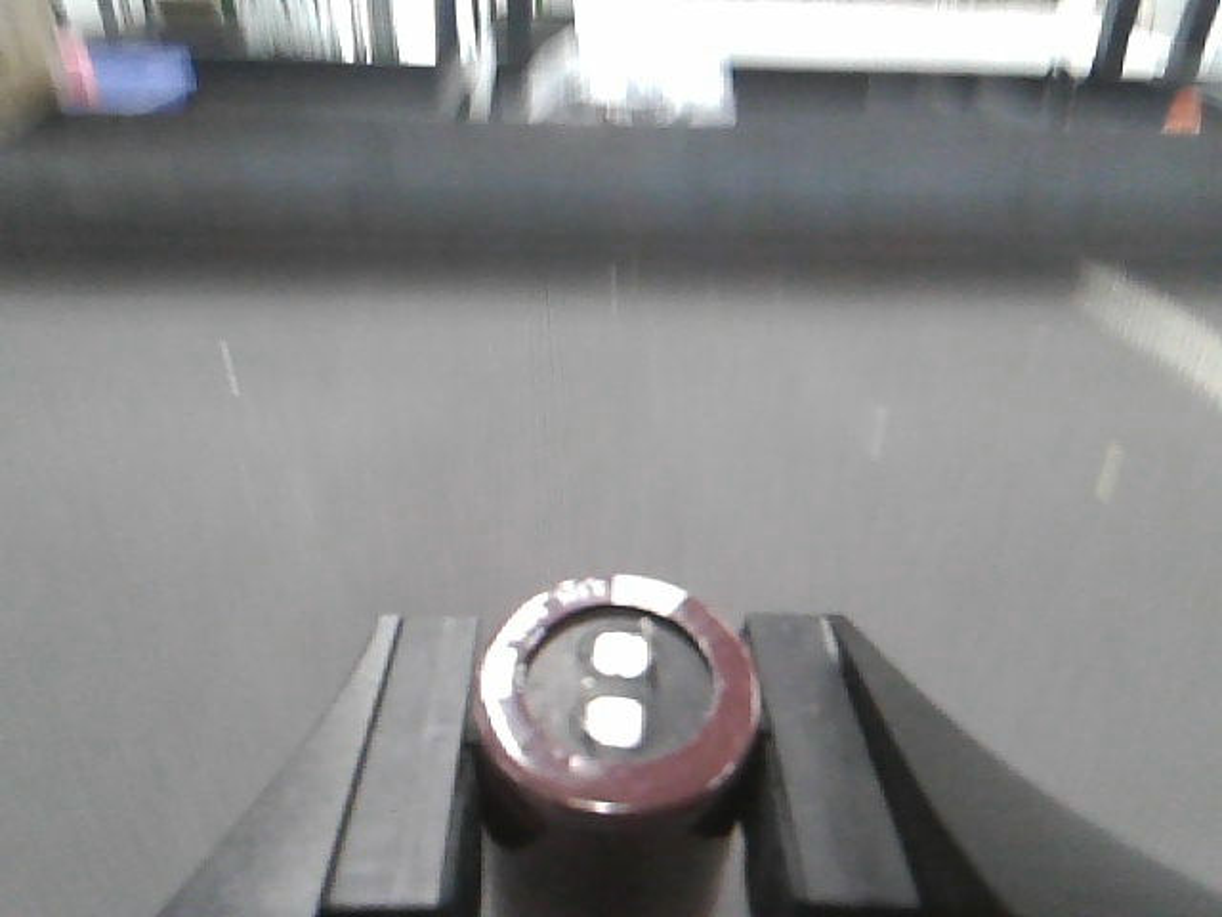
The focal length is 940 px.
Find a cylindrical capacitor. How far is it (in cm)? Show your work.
Position in the image: (617, 707)
Edges: (482, 746), (751, 746)
Span in pixels = 751 - 482 = 269 px
Physical span ≈ 2.5 cm
Depth = focal length × physical span / span in pixels = 940 × 2.5 / 269 = 8.7 cm
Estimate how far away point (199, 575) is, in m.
0.328
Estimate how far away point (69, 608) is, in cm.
31.1
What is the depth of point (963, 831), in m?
0.069
